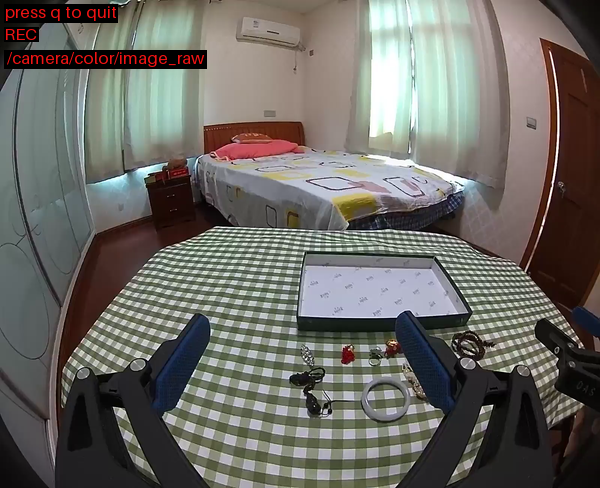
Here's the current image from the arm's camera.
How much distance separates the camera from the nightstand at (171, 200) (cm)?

192

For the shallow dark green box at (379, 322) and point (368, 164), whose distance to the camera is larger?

point (368, 164)

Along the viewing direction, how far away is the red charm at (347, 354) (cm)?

31

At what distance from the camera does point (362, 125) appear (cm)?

202

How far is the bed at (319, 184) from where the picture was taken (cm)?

98

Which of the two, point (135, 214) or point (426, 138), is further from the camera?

point (135, 214)

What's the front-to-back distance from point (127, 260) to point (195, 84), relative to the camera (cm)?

26

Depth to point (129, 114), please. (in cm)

145

